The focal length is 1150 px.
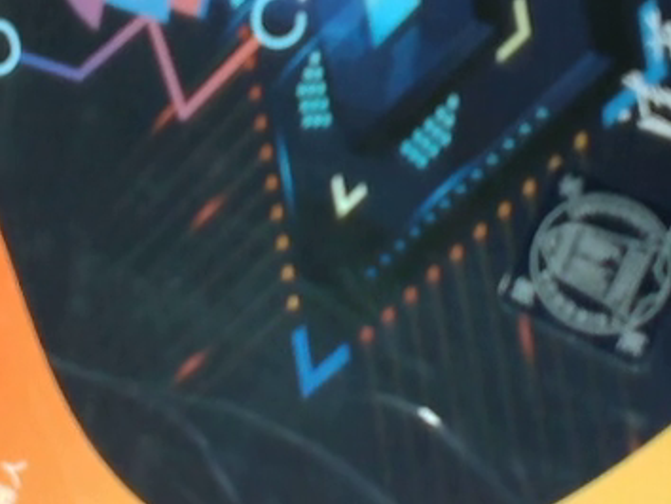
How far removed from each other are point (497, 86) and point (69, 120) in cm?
5.2

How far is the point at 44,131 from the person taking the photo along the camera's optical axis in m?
0.138

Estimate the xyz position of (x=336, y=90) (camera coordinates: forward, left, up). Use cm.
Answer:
(12.2, 0.0, 1.7)

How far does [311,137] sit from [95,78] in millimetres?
29

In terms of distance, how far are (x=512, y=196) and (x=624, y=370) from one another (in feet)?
0.067

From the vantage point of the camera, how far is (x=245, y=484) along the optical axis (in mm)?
132

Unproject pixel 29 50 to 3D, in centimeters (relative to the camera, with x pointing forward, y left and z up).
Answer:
(13.8, 3.7, 2.4)

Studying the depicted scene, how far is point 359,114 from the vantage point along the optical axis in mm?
121

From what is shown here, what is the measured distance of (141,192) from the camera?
133 millimetres

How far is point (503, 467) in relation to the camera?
12.0 cm

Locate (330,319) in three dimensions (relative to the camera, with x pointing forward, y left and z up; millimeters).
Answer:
(125, 1, -7)

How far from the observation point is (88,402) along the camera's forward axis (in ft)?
0.461

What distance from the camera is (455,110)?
11.7 centimetres

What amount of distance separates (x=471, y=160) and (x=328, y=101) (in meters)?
0.017

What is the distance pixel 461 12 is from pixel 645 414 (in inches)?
1.73

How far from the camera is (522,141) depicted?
11.5 cm

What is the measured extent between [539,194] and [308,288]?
0.091ft

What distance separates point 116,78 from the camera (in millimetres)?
133
